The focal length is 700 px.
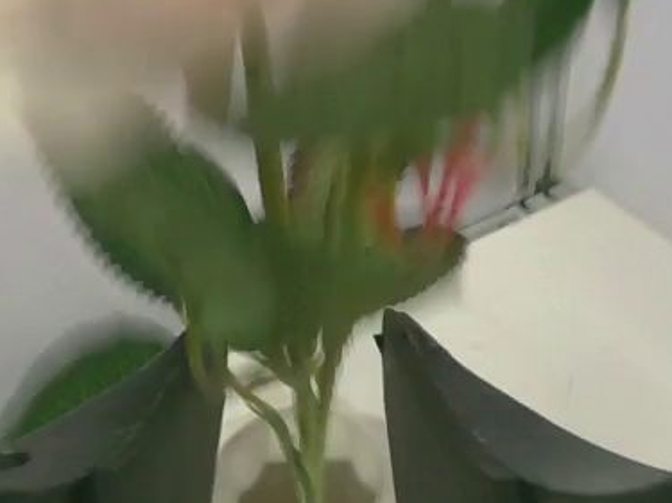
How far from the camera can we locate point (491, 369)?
536 mm

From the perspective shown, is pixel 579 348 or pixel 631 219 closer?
pixel 579 348

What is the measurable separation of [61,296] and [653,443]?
46.0cm

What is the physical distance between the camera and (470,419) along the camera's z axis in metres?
0.088

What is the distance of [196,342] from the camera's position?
4.76 inches

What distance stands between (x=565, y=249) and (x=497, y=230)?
7.2 cm

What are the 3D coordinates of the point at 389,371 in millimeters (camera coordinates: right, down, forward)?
(10, 22, 130)

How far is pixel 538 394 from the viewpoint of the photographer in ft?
1.684

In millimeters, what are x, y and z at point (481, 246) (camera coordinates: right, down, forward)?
(131, -5, 637)

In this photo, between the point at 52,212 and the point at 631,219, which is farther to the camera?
the point at 631,219

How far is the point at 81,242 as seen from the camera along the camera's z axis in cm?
55.1

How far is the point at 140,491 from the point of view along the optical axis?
0.237 ft

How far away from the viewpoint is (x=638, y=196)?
24.84 inches

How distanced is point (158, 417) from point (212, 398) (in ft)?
0.109

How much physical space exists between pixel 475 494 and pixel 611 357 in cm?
50.5

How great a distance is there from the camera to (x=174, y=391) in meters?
0.097

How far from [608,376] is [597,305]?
7.2cm

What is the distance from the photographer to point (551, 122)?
0.683 meters

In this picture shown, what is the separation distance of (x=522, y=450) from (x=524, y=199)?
666 millimetres

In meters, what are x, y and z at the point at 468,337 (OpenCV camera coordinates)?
(0.105, 0.068, 0.561)

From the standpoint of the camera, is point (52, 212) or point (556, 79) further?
point (556, 79)
